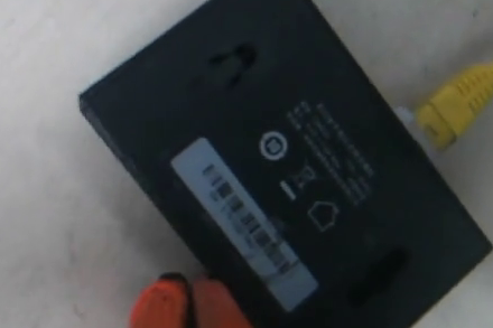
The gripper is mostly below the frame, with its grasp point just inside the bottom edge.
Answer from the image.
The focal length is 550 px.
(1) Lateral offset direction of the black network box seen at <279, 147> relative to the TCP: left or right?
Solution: Right.
